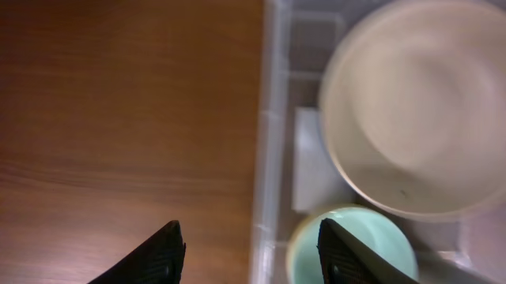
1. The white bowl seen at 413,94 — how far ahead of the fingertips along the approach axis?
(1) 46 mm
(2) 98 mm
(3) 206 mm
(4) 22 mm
(3)
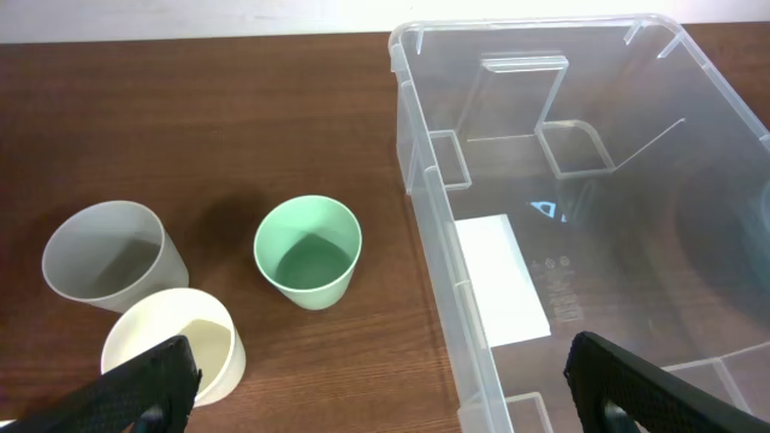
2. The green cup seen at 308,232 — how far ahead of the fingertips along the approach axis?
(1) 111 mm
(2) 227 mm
(2)
